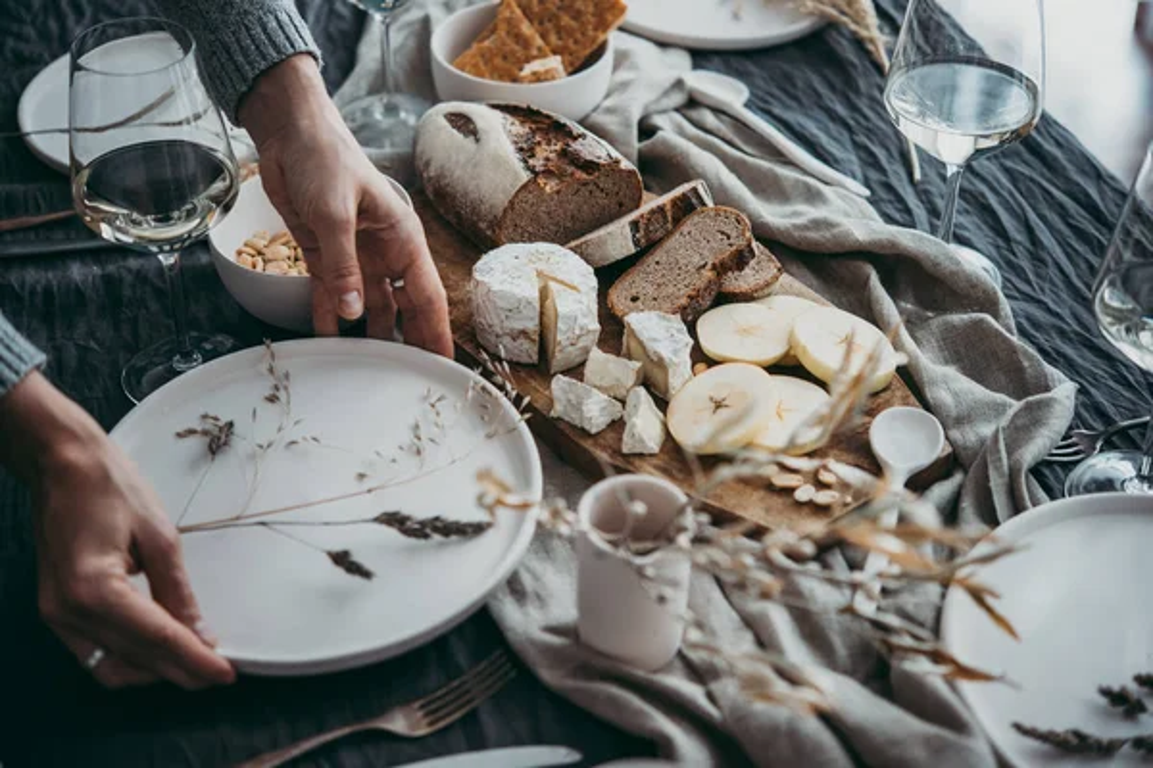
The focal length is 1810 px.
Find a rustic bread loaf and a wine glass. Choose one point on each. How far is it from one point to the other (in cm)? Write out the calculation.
Rustic bread loaf: pixel (521, 173), depth ≈ 123.9 cm
Wine glass: pixel (150, 166), depth ≈ 105.7 cm
Offset in the image plane ≈ 21.2 cm
Depth offset = 123.9 - 105.7 = 18.2 cm
Total distance = sqrt(offset in the image plane^2 + depth offset^2) = sqrt(21.2^2 + 18.2^2) = 27.9 cm
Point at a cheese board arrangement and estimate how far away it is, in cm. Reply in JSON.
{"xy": [637, 310], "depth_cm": 119.8}
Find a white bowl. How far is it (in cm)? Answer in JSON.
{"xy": [262, 285], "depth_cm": 114.8}
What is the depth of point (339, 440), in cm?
107.5
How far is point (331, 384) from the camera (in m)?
1.11
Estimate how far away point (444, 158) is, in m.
1.28
